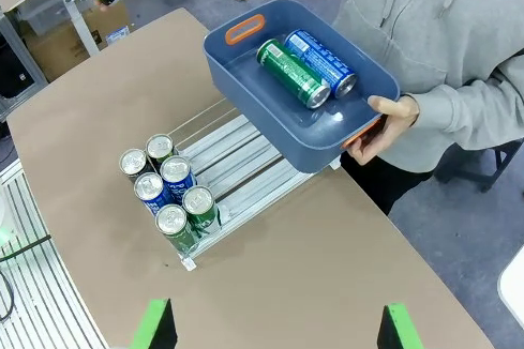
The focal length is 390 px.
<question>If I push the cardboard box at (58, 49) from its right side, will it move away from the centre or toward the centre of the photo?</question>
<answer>away from the centre</answer>
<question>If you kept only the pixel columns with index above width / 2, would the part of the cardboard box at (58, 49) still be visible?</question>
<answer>no</answer>
